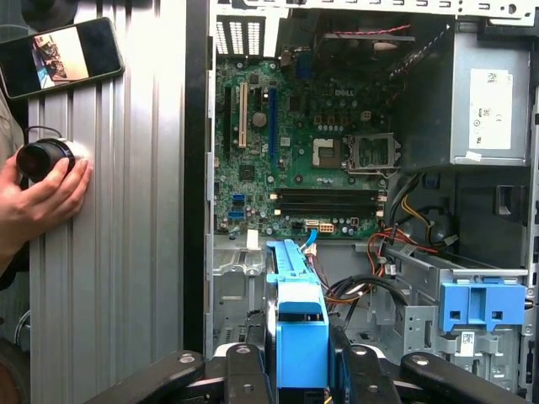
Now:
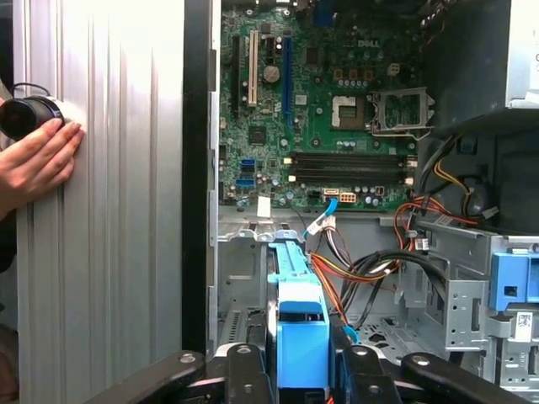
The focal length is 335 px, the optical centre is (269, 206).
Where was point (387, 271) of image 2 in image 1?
[360, 293]
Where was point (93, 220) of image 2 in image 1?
[100, 247]
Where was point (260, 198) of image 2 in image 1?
[249, 229]
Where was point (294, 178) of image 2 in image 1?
[279, 212]
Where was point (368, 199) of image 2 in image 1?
[344, 228]
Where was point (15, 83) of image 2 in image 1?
[30, 126]
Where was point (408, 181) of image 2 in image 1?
[378, 213]
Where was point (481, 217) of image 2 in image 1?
[443, 244]
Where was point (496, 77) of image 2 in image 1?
[444, 137]
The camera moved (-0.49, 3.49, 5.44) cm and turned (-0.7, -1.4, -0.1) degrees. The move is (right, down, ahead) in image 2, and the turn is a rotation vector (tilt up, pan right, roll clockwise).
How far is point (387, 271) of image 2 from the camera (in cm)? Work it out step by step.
Match in image 1: (360, 293)
Lens distortion: small
Without the rotation = (360, 293) rotated by (0.7, 1.4, 0.1) degrees = (368, 289)
Parallax in x = 368 - 387 = -19 px
Pixels from centre = 368 - 269 = 99 px
Depth = (focal length * move right - pixels from centre * move ahead) / parallax = (335 * (-0.49) - 99 * 5.44) / (-19) = (-164.15 - 538.56) / (-19) = -702.71 / (-19) = 37.0 cm
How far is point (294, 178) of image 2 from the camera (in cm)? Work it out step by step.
Match in image 1: (279, 212)
Lens distortion: small
Without the rotation = (279, 212) rotated by (0.7, 1.4, 0.1) degrees = (287, 208)
Parallax in y = 208 - 178 = 30 px
Pixels from centre = 208 - 206 = 2 px
Depth = (focal length * move down - pixels from centre * move ahead) / parallax = (335 * 3.49 - 2 * 5.44) / 30 = (1169.15 - 10.88) / 30 = 1158.27 / 30 = 38.6 cm
